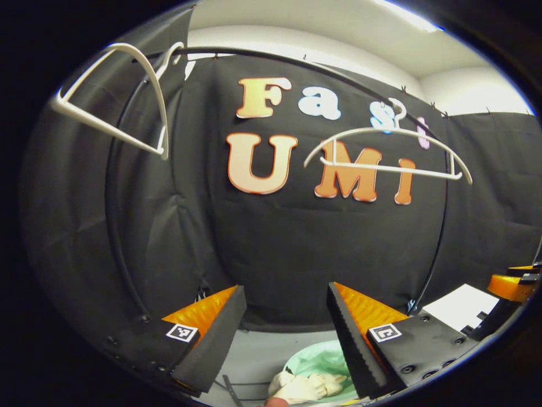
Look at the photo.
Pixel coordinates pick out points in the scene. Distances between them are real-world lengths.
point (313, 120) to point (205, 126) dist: 540 millimeters.
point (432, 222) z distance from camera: 801 millimeters.
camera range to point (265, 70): 744 millimeters.
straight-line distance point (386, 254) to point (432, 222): 418 millimeters.
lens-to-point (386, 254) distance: 851 millimeters.
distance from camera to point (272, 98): 773 millimeters.
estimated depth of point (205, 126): 800 millimeters.
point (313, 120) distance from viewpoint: 796 millimeters.
